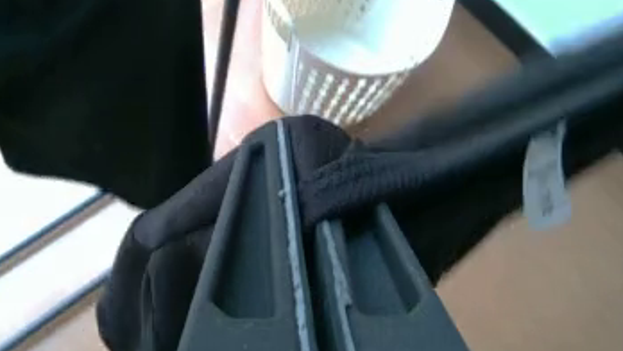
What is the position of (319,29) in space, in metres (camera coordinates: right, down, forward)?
(0.018, -0.398, 1.595)

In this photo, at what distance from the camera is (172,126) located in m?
0.512

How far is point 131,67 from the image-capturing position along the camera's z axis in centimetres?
44.4

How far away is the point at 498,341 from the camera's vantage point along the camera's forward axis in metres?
1.378

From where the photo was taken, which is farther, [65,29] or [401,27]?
[401,27]

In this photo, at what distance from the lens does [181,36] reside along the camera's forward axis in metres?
0.423

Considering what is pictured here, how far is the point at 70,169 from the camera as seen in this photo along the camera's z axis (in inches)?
23.94

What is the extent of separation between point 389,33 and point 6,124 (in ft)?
3.783

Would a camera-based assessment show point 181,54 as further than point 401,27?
No

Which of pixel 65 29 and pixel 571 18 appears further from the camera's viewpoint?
pixel 571 18

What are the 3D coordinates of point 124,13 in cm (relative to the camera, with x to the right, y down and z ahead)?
(-13.0, -11.3, 39.2)

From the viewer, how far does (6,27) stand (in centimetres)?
40.4

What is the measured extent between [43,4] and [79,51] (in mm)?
50

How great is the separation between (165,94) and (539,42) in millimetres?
1444

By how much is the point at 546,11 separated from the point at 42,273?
1431 millimetres

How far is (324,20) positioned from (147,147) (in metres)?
1.123

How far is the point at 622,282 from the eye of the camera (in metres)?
1.511

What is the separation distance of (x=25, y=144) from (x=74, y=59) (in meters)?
0.194

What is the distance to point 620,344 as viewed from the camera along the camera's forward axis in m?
1.434

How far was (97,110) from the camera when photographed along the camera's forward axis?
0.496 m

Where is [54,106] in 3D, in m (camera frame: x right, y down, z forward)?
(-0.230, -0.062, 0.501)
